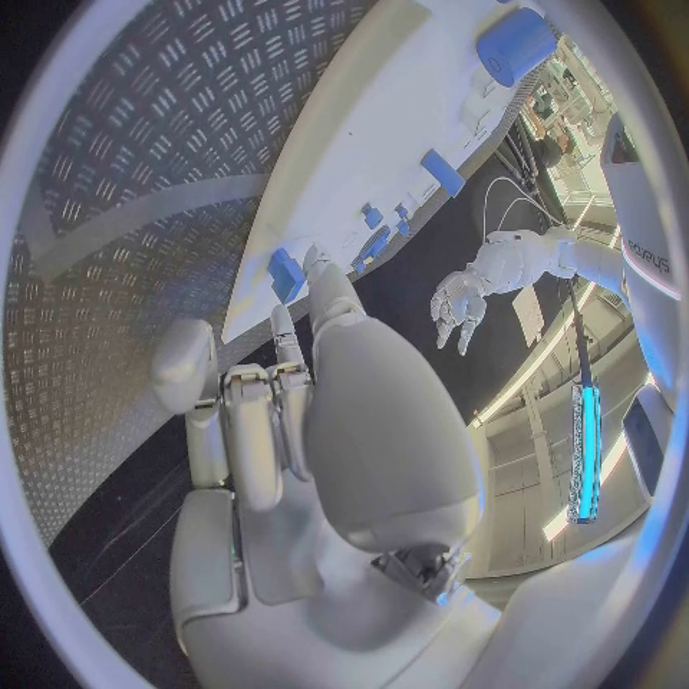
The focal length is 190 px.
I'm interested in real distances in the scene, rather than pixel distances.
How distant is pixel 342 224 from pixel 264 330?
154 mm

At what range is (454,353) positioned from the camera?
1067mm

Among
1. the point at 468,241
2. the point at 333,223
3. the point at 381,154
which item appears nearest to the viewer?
the point at 381,154

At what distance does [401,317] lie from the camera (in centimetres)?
108.7

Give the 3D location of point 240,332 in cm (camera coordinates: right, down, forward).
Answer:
(-9.7, -0.9, 17.8)

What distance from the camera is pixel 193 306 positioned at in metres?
0.100

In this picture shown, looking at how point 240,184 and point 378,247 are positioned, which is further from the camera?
point 378,247

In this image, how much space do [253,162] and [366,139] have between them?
0.054 metres

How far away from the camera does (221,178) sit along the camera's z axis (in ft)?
0.193

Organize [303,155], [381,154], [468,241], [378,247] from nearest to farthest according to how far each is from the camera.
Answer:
1. [303,155]
2. [381,154]
3. [378,247]
4. [468,241]

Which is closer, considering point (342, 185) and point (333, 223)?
point (342, 185)

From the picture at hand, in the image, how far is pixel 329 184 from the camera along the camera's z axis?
87mm

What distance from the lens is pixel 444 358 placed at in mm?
1085

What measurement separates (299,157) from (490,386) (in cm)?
146.3

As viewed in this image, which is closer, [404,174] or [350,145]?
[350,145]

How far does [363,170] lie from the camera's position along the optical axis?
9.5 centimetres

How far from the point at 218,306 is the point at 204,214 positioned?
7.0 centimetres

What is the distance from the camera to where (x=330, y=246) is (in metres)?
0.187

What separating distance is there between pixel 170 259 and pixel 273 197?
55 mm

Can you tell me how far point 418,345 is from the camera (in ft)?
3.578

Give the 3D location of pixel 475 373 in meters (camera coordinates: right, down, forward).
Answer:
(0.889, 0.157, 1.063)

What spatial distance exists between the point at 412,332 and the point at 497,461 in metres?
2.677

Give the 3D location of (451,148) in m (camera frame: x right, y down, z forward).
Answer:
(0.135, -0.187, 0.163)
